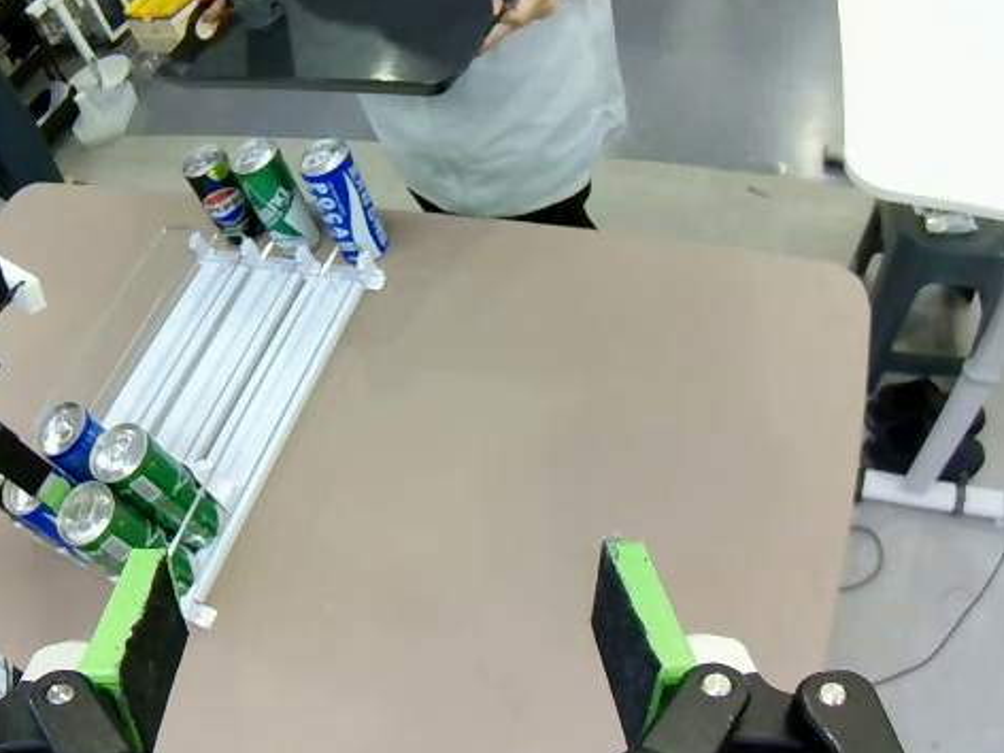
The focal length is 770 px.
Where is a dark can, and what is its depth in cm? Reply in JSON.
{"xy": [207, 171], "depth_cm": 78.1}
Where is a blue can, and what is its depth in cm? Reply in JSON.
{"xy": [67, 437], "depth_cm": 56.8}
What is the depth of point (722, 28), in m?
2.373
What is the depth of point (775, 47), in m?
2.241
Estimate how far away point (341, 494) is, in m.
0.635
